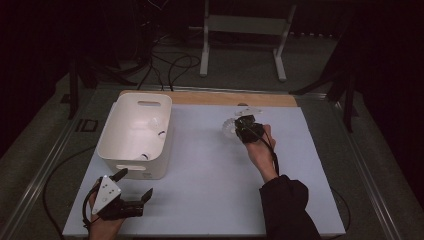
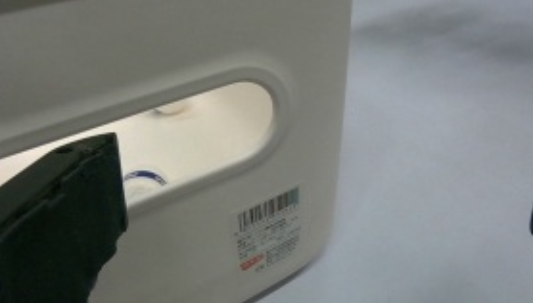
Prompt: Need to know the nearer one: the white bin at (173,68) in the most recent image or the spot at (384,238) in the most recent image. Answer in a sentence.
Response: The white bin at (173,68) in the most recent image is nearer.

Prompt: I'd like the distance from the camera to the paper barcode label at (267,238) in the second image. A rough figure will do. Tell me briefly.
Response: Looks like 6 in.

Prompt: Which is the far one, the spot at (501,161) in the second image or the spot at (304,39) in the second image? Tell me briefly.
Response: Probably the spot at (501,161) in the second image.

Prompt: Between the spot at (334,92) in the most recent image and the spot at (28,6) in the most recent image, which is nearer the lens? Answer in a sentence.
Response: The spot at (28,6) in the most recent image is nearer.

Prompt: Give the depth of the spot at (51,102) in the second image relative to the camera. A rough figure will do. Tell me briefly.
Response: Approximately 4 in.

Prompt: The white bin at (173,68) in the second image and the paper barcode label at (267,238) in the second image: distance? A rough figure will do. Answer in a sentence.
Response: My estimate is 3 in.

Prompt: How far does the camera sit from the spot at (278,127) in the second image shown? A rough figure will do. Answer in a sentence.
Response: The depth is 5 in.

